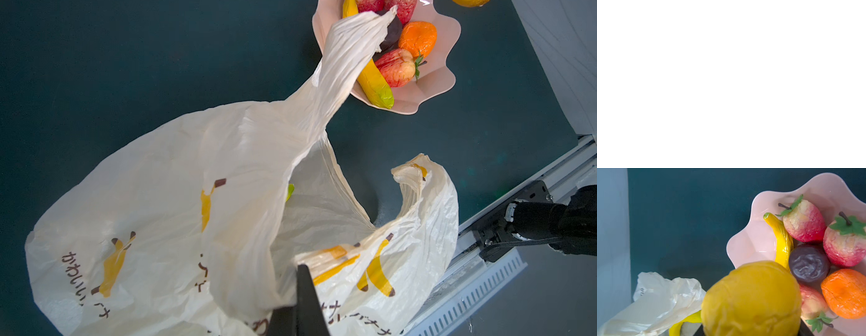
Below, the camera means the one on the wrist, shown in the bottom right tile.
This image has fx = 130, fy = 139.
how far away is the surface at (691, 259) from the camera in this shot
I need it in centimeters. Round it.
40 cm.
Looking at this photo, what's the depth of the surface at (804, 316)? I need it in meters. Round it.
0.18 m.
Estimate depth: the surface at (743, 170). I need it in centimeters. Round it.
29 cm.
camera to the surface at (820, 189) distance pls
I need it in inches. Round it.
7 in.
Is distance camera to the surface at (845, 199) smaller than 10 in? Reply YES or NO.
YES.
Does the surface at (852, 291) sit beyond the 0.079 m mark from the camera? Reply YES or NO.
YES.
